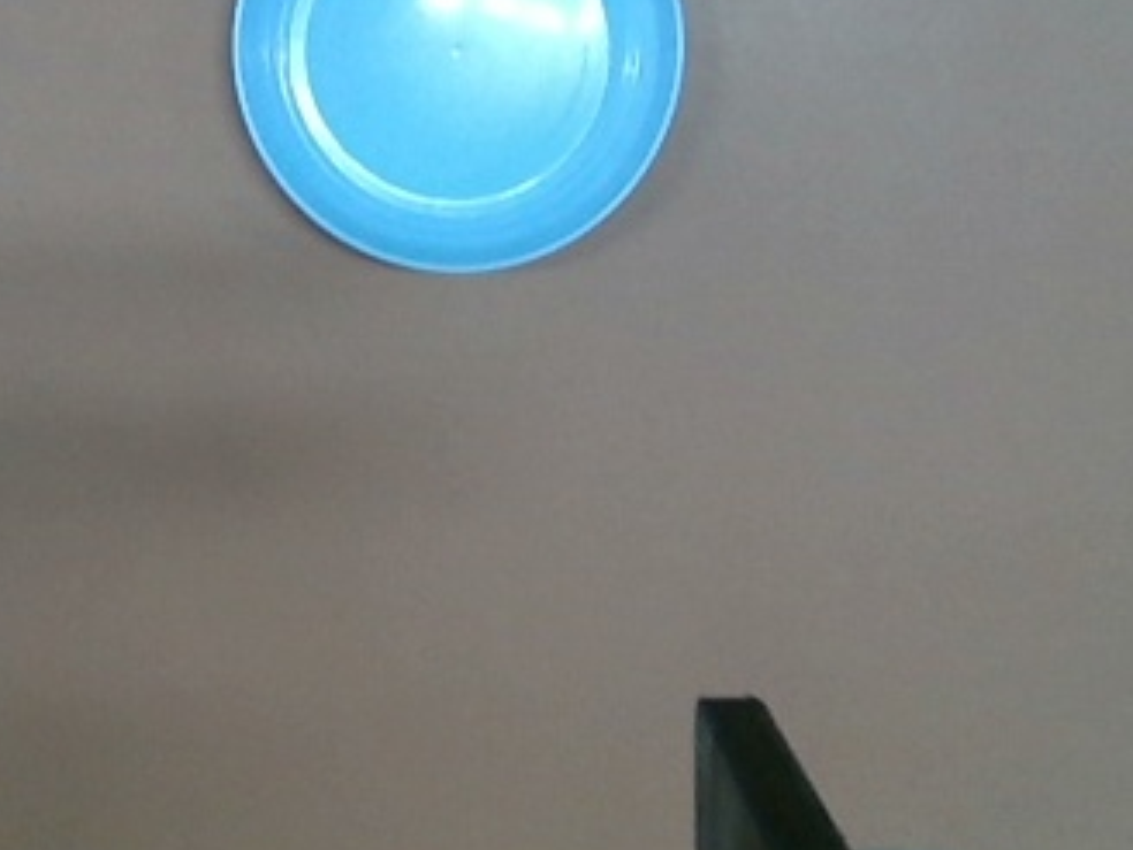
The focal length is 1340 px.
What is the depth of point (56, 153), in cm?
62.0
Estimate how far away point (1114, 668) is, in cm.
63.1
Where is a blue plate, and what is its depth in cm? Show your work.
Location: (461, 29)
Edge pixels: (233, 46), (682, 46)
Apparent span = 682 - 233 = 449 px
Actual span ≈ 19.7 cm
Depth = focal length · actual span / apparent span = 1340 · 19.7 / 449 = 58.8 cm
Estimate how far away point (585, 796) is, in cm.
64.8
